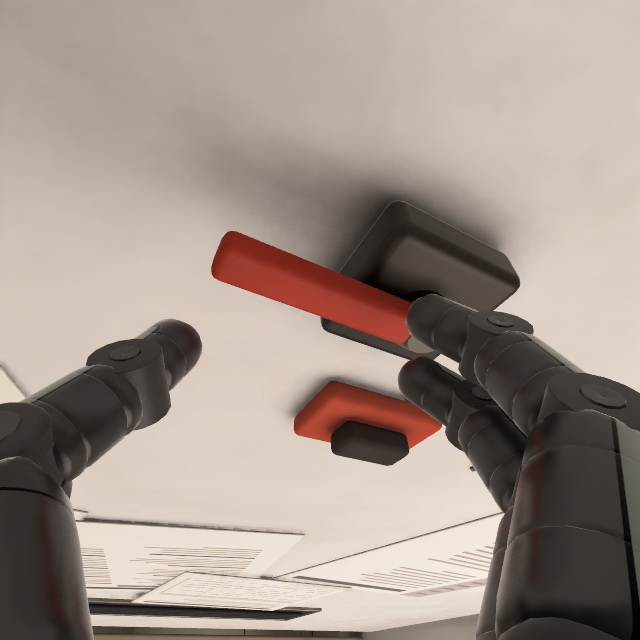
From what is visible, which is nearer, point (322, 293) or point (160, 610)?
point (322, 293)

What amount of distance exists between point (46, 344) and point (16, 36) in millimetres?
168

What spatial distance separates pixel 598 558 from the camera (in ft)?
0.14

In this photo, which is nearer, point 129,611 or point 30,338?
point 30,338

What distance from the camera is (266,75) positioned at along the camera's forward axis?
0.13 metres

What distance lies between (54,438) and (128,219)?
0.12 m

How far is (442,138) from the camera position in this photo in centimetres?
15.0

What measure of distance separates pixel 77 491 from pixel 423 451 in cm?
36.6

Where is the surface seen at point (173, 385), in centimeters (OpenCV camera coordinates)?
(-4.3, 1.9, 11.2)

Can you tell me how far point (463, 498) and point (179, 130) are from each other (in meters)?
0.48

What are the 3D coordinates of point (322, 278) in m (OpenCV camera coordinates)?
(0.001, -0.015, 0.143)

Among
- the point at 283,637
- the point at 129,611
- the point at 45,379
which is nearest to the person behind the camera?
the point at 45,379

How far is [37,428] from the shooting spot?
0.07 meters

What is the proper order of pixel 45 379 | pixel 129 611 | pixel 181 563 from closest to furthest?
pixel 45 379
pixel 181 563
pixel 129 611

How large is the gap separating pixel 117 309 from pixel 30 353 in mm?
78

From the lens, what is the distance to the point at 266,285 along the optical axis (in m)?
0.14

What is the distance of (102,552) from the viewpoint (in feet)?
1.90

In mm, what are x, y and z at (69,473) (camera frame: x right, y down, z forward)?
(-53, 32, 81)

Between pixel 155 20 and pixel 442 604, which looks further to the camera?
pixel 442 604

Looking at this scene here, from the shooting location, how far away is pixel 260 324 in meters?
0.23

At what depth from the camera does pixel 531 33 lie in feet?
0.41

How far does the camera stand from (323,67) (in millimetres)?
131

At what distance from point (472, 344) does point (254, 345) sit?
6.32 inches
